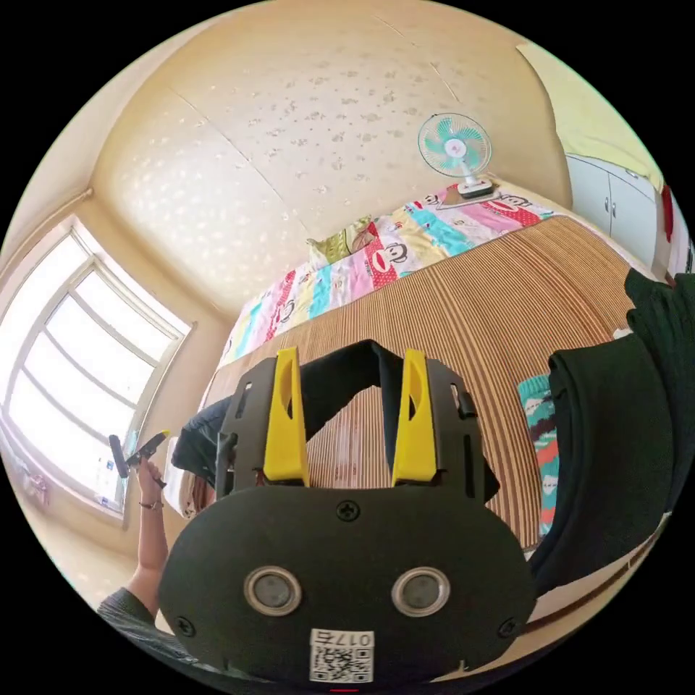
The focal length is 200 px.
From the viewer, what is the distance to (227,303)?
164.4 cm

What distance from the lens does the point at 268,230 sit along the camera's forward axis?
1153 millimetres

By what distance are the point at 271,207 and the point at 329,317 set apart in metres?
0.923

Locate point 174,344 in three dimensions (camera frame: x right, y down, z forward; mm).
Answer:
(-1516, -72, 1382)

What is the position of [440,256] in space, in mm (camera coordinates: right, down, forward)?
(307, -323, 595)

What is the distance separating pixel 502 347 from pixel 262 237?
1.467 metres

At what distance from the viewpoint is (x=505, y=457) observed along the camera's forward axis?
236 millimetres

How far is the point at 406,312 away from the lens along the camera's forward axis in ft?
1.789

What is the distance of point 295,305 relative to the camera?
0.997 meters

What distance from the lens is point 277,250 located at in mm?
1271

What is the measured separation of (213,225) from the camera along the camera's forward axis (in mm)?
1077

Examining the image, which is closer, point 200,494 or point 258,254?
point 200,494

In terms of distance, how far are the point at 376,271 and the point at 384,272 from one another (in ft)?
0.187

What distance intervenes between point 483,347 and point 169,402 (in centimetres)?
187.9

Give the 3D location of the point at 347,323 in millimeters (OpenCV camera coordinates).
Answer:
(-4, -100, 673)

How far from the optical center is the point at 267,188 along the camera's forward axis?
3.059 ft

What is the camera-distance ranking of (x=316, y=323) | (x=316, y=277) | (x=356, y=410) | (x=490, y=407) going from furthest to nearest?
(x=316, y=277)
(x=316, y=323)
(x=356, y=410)
(x=490, y=407)

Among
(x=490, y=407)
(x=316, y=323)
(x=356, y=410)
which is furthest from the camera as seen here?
(x=316, y=323)

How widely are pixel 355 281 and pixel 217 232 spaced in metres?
1.162

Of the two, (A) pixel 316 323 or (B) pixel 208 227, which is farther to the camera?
(B) pixel 208 227

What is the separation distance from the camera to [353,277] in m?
0.860

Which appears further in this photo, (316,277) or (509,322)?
(316,277)

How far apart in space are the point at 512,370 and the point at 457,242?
50.6 centimetres
